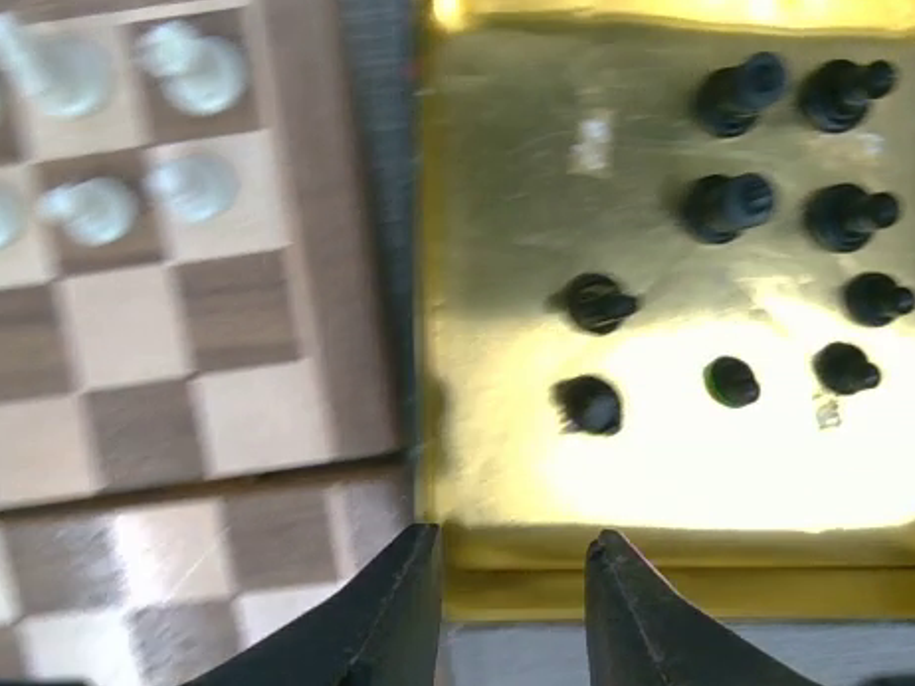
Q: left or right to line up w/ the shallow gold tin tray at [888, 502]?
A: right
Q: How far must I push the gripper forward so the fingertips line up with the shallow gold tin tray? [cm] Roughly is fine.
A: 7
